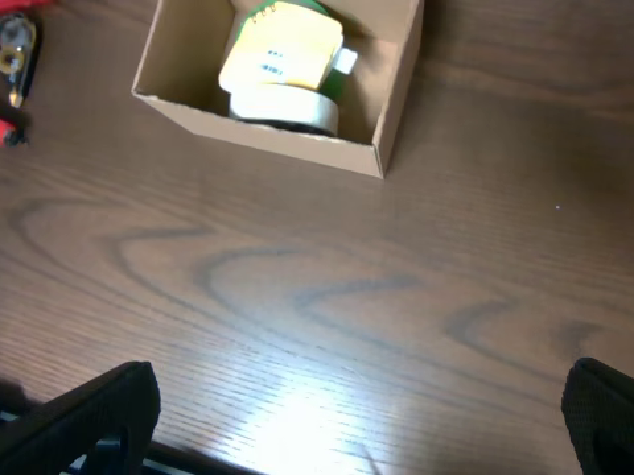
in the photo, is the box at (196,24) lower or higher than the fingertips higher
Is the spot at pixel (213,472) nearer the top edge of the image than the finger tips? no
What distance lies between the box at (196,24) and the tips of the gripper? 14.6 inches
